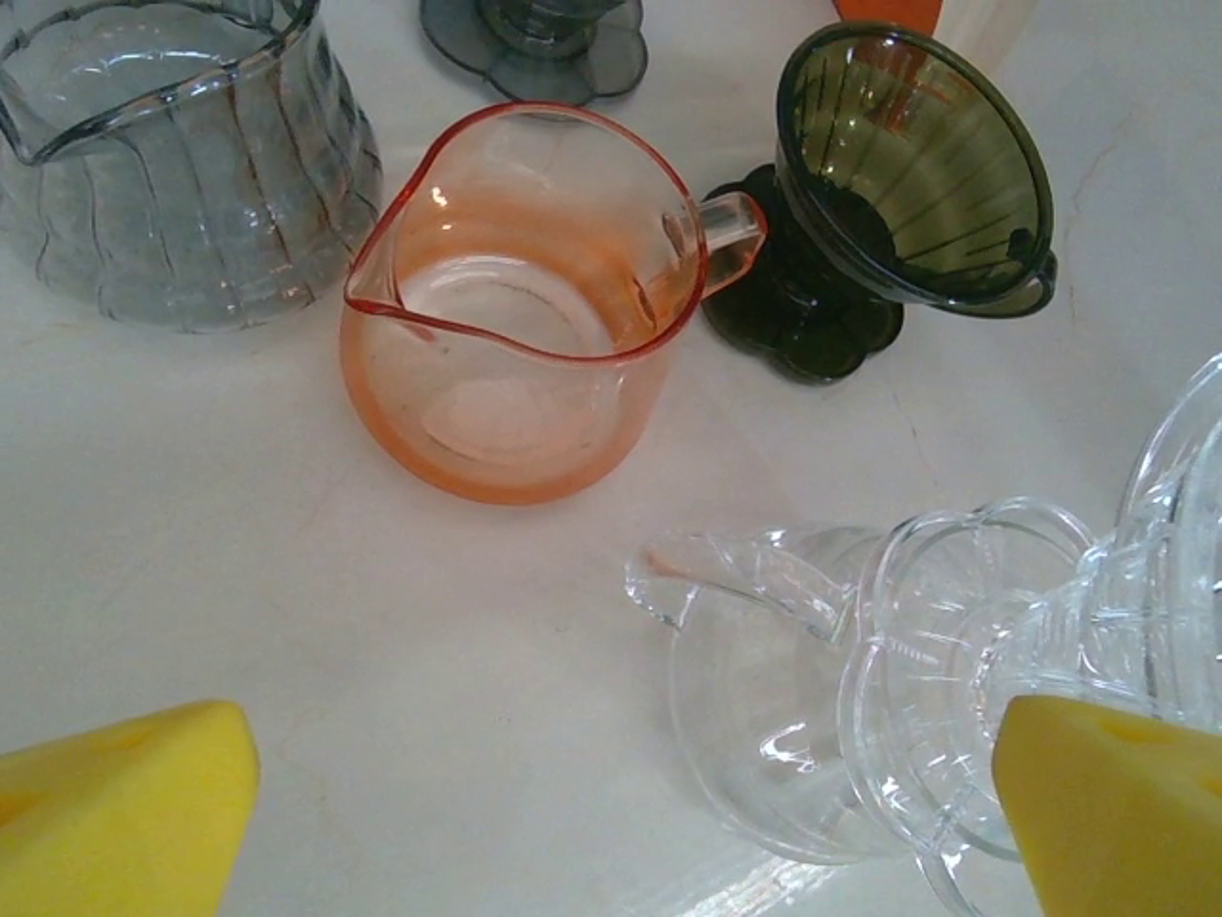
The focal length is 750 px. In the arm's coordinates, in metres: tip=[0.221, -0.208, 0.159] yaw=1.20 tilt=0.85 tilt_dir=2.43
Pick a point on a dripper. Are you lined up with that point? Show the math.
Dripper: at (812, 717)
Going straight down, the gripper lands at: (452, 732)
Error right in the image ≈ 0.124 m
Error up in the image ≈ 0.003 m
Image right, in the arm's axes = (cos(yaw), sin(yaw)) = (cos(1.20), sin(1.20)) = (0.362, 0.932)
Image up, in the arm's axes = (-sin(yaw), cos(yaw)) = (-0.932, 0.362)
Move = error right × image right + error up × image up = 0.124 × (0.362, 0.932) + 0.003 × (-0.932, 0.362) = (0.042, 0.117) m
New position = tip + move = (0.221, -0.208) + (0.042, 0.117) = (0.263, -0.091) m
Distance to move = √(0.042² + 0.117²) = 0.124 m
Lined up (within 0.02 m)? 0.124 ≥ 0.02, so no
